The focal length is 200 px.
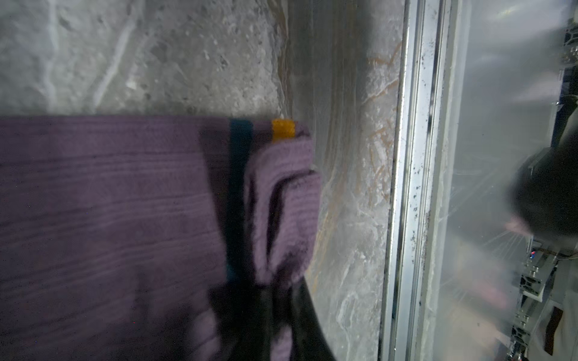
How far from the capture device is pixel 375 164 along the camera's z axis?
0.14 metres

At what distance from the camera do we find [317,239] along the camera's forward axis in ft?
0.39

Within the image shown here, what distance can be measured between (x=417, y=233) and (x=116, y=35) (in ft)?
0.74

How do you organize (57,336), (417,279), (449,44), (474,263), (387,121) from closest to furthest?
(57,336) < (387,121) < (449,44) < (417,279) < (474,263)

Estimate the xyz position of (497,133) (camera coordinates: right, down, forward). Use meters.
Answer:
(0.255, -0.040, 0.241)

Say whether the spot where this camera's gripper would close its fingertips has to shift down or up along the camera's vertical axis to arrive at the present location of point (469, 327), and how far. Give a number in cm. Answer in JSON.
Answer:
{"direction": "down", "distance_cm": 15.6}

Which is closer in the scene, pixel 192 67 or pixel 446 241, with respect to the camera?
pixel 192 67

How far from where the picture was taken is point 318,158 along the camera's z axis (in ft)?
0.37

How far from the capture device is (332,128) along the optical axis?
11.3cm

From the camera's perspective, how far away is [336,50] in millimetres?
108

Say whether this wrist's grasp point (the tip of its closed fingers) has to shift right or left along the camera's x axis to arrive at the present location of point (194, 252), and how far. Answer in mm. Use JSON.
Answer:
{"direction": "left", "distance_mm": 34}

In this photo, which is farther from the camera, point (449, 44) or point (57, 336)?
point (449, 44)

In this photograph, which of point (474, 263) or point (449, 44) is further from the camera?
point (474, 263)

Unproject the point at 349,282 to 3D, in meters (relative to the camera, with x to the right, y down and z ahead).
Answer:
(0.045, 0.074, 0.140)

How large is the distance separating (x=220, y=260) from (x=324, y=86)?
93mm

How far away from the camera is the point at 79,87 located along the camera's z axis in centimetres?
6.0

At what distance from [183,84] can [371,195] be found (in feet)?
0.42

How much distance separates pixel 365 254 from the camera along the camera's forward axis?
5.71 inches

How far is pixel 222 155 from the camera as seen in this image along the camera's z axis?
0.08 meters

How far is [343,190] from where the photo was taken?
125 millimetres

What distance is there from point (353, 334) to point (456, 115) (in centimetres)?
19.2

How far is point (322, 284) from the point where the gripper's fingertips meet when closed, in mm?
43

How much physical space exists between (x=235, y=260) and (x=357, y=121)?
0.10m

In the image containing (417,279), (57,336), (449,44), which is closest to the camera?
(57,336)

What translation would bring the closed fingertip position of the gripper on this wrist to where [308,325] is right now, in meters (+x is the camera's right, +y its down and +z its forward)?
(0.009, -0.003, -0.028)

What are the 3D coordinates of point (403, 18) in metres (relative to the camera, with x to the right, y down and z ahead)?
(0.080, -0.094, 0.134)
